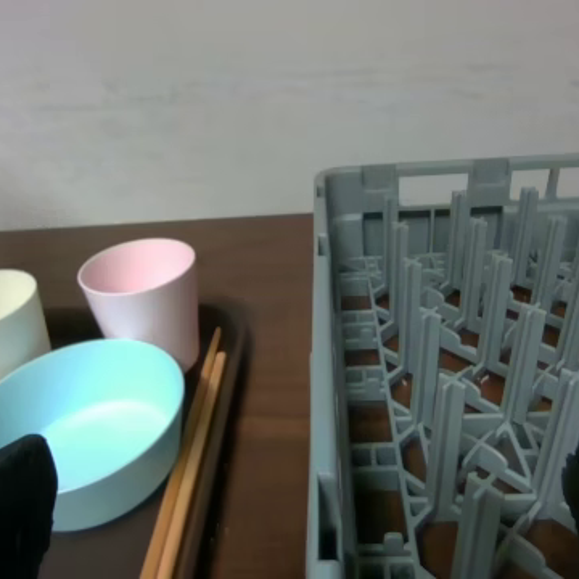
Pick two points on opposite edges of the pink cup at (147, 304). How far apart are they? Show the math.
Actual size ~ 6.6 cm
Edges: (90, 307), (196, 303)
Apparent size = sqrt((196 - 90)**2 + (307 - 303)**2) = 106 px
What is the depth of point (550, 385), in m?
0.319
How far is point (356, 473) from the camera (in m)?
0.281
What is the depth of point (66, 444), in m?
0.319
